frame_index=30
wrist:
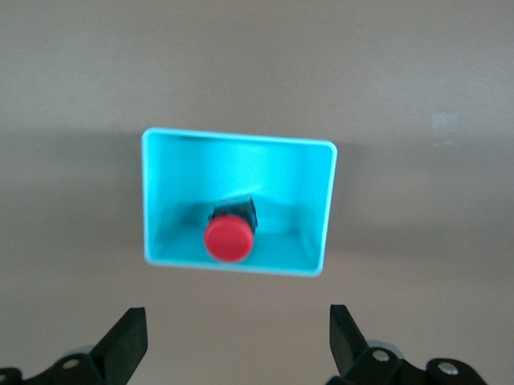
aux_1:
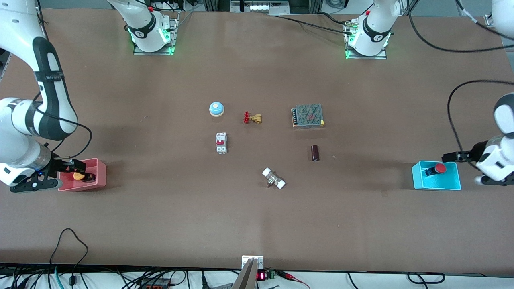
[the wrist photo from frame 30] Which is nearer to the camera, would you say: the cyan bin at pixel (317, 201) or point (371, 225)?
The cyan bin at pixel (317, 201).

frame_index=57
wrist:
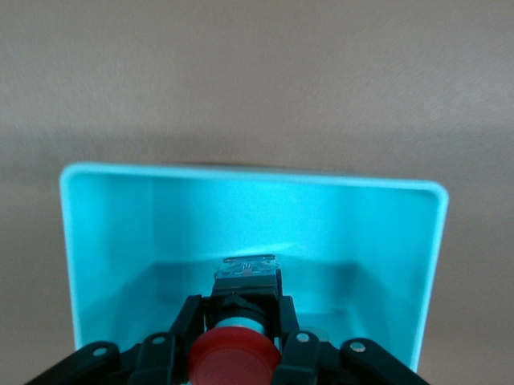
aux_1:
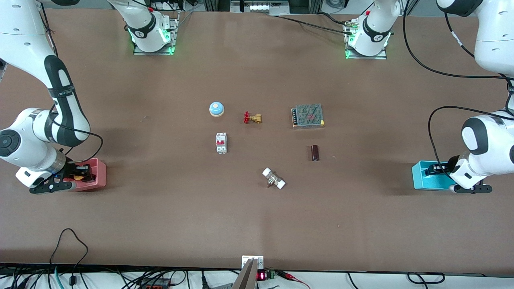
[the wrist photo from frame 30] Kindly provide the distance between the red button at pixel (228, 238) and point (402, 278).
0.201 m.

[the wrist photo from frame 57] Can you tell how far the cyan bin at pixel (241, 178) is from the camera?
0.139 m.

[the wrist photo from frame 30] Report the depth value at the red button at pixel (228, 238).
0.232 m.

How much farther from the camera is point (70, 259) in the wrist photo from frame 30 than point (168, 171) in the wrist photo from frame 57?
0.191 m.

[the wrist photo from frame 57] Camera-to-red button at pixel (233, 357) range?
0.111 m.

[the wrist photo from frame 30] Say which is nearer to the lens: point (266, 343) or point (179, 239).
Point (179, 239).

